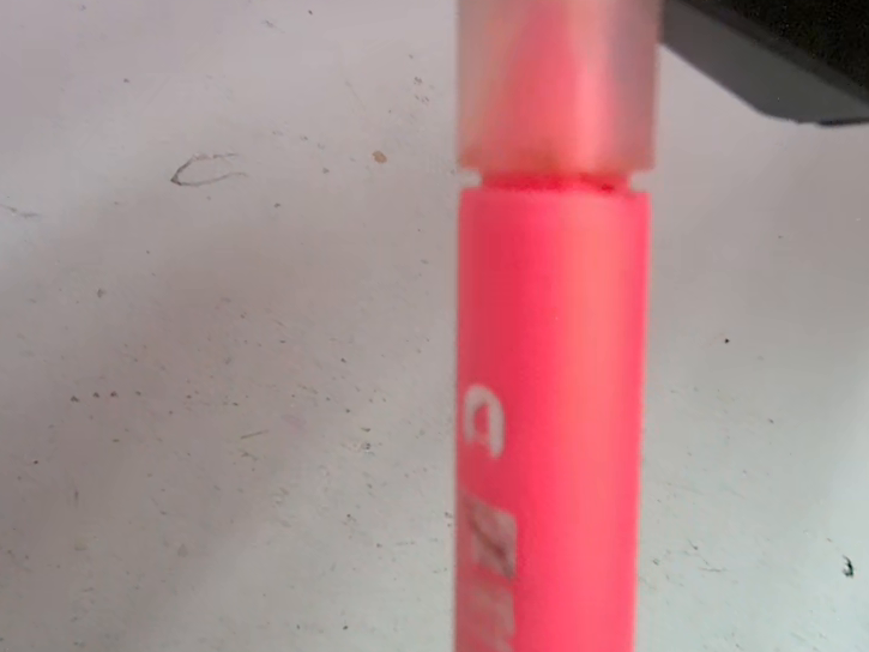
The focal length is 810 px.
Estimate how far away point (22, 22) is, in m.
0.380
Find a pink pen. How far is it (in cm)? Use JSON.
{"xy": [563, 435], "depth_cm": 5.7}
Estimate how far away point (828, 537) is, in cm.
29.2
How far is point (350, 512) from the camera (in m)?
0.258
